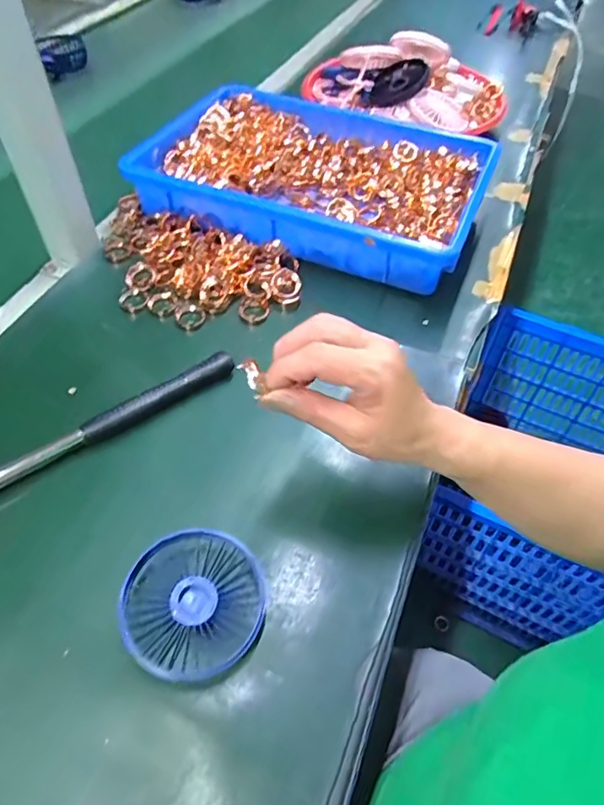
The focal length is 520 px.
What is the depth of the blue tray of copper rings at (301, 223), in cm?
60.1
